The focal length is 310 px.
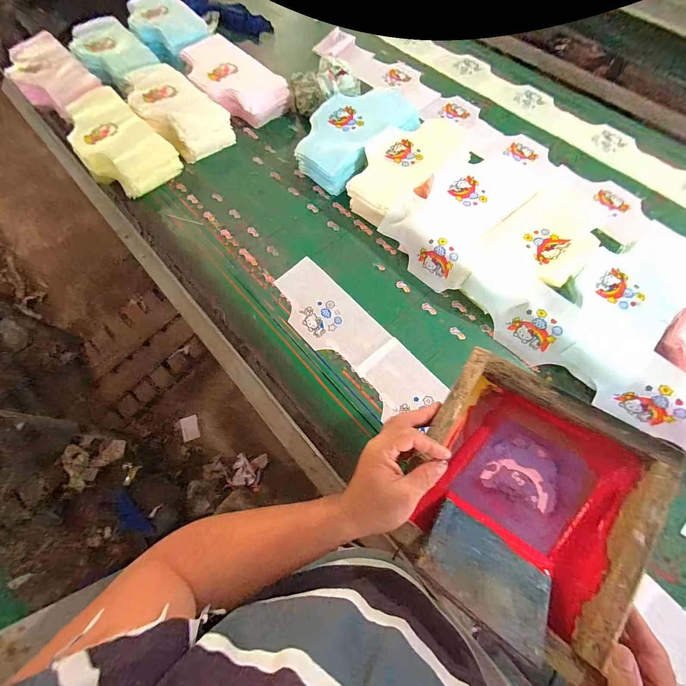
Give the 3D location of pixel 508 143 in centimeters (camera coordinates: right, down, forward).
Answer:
(43.6, -52.6, 80.8)

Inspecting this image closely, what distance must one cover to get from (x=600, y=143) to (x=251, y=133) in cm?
93.8

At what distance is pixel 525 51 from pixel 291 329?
1263mm

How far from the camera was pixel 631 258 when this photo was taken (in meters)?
0.599

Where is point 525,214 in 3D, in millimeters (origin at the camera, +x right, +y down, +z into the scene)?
(384, -271, 645)

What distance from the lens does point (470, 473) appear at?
0.399m

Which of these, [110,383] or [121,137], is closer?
[121,137]

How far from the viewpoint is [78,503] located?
1.269m

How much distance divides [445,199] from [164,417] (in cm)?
142.1

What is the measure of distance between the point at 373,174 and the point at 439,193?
155 mm

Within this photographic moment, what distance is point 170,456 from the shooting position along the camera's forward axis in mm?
1354

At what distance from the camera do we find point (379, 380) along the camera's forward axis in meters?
0.583

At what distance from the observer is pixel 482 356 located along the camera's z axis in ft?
1.320

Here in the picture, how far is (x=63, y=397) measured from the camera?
56.51 inches

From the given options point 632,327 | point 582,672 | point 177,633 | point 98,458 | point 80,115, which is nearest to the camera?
point 177,633

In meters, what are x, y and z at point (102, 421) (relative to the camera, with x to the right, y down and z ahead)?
(-1.072, 0.351, 1.365)

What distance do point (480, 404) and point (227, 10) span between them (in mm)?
1415

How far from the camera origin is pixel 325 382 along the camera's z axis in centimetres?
58.8

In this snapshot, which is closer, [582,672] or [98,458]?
[582,672]

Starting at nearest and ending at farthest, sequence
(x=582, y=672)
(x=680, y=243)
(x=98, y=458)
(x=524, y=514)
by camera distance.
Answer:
(x=582, y=672), (x=524, y=514), (x=680, y=243), (x=98, y=458)

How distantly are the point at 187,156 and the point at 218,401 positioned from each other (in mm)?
1003

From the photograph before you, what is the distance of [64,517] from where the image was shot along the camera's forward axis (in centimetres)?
124.0
